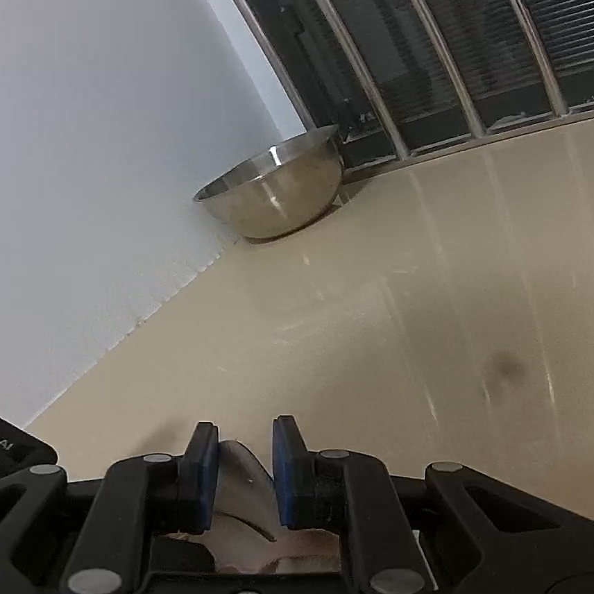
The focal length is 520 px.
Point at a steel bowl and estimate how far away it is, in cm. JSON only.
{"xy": [283, 187], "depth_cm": 63.1}
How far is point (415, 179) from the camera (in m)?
0.624
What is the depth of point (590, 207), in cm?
33.8
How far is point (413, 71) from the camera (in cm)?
63.2
